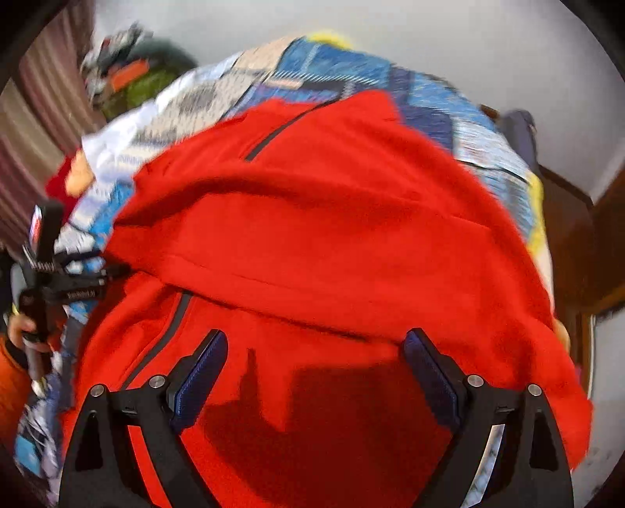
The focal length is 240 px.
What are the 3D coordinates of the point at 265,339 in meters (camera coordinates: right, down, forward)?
(-0.034, 0.052, 0.155)

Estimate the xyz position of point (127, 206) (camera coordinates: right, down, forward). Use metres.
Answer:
(-0.271, -0.083, 0.261)

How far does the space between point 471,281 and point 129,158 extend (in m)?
0.591

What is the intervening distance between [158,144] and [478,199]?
0.529 metres

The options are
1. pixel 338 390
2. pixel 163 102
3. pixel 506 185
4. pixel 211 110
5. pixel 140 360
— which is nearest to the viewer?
pixel 338 390

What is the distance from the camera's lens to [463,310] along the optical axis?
137 millimetres

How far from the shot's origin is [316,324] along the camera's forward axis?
0.157 meters

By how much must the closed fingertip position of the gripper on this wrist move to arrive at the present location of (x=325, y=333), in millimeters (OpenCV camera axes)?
(6, 11, 27)

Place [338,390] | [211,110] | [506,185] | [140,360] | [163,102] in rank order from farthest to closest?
1. [163,102]
2. [211,110]
3. [506,185]
4. [140,360]
5. [338,390]

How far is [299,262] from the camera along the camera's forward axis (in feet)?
0.590

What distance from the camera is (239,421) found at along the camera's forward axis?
0.124 m

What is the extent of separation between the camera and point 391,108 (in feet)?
0.837

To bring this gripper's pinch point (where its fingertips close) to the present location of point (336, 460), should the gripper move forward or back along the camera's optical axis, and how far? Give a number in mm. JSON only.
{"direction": "back", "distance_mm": 21}

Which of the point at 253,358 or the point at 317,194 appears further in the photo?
the point at 317,194

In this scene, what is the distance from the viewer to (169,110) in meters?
0.401

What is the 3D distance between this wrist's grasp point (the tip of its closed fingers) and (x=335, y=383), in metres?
0.040

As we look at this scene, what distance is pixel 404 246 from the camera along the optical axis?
162 millimetres

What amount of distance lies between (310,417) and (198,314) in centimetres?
11.8

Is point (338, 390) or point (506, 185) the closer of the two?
point (338, 390)

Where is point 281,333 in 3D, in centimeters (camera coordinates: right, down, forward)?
(-2.2, 4.7, 15.7)

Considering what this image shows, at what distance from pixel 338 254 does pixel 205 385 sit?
124 millimetres

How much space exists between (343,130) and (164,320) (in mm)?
252

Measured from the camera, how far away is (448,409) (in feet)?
0.200

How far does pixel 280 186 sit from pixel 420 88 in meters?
0.415

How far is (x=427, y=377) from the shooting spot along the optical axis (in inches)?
3.23

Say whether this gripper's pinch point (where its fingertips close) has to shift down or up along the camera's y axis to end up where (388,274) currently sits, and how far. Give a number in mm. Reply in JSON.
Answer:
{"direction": "up", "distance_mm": 29}

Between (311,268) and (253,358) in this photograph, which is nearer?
(253,358)
